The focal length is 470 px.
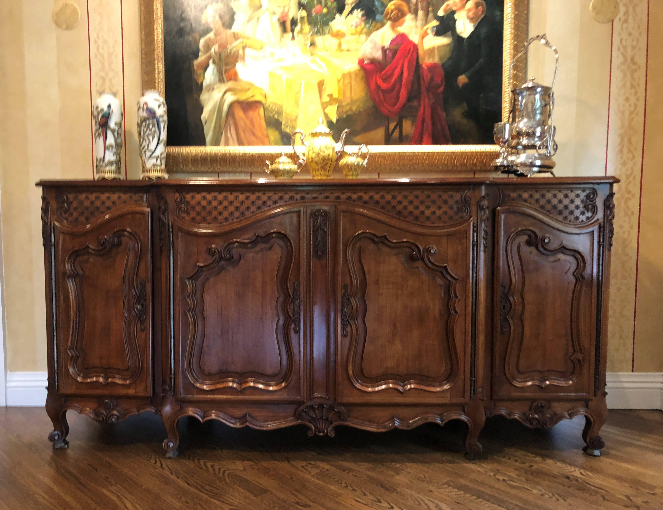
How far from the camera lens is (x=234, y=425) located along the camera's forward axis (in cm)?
184

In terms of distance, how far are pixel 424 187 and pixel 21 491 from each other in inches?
70.8

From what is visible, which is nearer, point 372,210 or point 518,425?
point 372,210

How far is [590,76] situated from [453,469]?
1.98 metres

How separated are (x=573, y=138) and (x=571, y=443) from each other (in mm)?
1454

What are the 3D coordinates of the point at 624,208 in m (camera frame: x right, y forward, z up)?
(1.50, 2.39, 0.24)

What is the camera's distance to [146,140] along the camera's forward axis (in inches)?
86.8

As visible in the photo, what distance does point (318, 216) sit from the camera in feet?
5.82

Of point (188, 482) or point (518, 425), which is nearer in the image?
point (188, 482)

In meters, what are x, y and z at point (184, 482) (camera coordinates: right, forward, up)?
(-0.53, 1.70, -0.82)

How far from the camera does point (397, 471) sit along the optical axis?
1.78 metres

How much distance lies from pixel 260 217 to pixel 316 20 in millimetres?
1157

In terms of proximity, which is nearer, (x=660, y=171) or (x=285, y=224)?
(x=285, y=224)

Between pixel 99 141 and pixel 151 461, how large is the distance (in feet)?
4.70

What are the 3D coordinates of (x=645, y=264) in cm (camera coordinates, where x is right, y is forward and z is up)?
(161, 240, -5)

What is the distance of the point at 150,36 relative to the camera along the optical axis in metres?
2.32

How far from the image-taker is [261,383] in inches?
72.3

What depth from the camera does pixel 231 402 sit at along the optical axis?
6.06ft

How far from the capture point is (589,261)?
1831mm

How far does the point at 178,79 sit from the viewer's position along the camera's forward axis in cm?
234

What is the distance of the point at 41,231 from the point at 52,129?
52 centimetres
